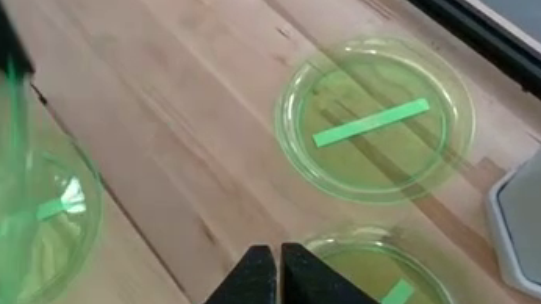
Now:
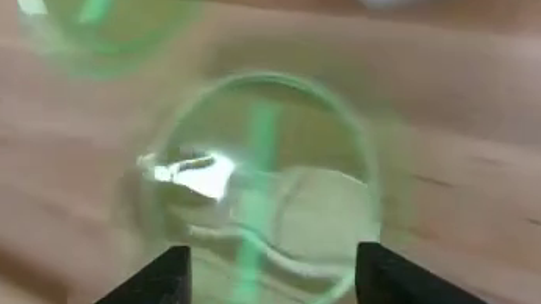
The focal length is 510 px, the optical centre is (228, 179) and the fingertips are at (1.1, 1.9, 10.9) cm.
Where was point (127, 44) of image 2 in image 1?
[330, 177]
